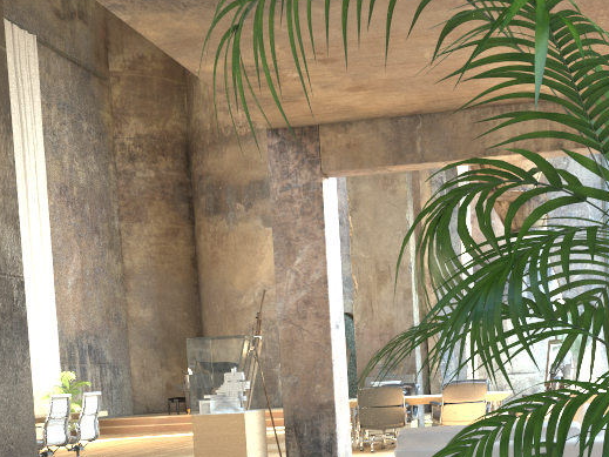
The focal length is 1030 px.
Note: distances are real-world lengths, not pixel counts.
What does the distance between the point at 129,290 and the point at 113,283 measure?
29.0 inches

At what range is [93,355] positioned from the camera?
24.9 m

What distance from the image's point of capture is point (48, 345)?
22.6 metres

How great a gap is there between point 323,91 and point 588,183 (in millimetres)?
8183

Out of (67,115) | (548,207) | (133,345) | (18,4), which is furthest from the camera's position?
(133,345)

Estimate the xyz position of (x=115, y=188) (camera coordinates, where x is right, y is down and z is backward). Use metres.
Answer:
(-4.76, -0.92, -27.37)

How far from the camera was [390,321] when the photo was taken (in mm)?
18506

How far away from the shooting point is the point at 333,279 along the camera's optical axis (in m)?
12.0

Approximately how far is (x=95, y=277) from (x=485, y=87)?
16591 millimetres

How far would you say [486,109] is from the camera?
453 inches

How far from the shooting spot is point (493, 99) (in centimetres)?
159

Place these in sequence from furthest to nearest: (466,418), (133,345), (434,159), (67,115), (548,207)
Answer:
(133,345) > (67,115) > (466,418) > (434,159) > (548,207)

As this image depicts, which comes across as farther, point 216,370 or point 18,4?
point 216,370

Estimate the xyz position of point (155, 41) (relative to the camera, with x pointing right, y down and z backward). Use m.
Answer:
(-1.19, -1.47, -9.01)

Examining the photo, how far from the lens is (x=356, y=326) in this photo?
61.2 ft

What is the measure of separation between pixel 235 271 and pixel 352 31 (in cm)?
1778

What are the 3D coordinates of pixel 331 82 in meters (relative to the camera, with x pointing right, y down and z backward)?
(0.27, -1.35, -10.36)

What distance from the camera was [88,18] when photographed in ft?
89.0

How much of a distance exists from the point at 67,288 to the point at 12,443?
19564 millimetres

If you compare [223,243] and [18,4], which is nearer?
[18,4]

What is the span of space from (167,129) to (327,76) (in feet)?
61.0

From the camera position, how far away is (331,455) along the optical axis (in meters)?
11.5

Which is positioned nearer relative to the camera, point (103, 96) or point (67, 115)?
point (67, 115)
